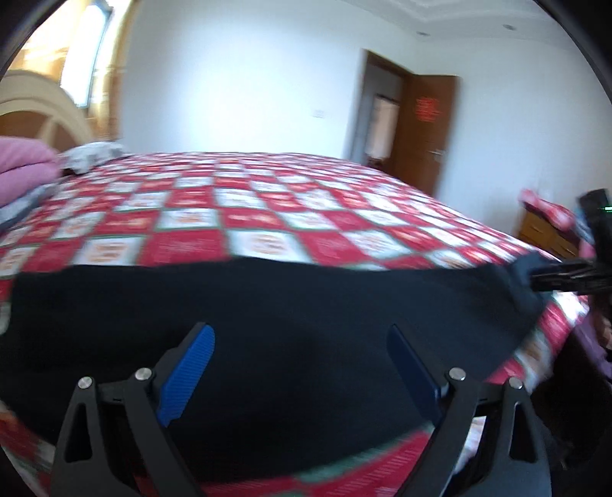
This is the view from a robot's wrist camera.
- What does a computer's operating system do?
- It manages the computer's hardware and lets other programs run.
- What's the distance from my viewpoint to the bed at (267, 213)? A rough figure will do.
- 0.38 metres
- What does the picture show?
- A bedroom seen from a gripper's camera, with a dark piece of clothing or fabric lying on a bed with a red and white checked cover.
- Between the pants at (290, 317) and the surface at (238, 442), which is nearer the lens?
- the surface at (238, 442)
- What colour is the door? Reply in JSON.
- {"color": "brown"}
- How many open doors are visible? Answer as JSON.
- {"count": 1}
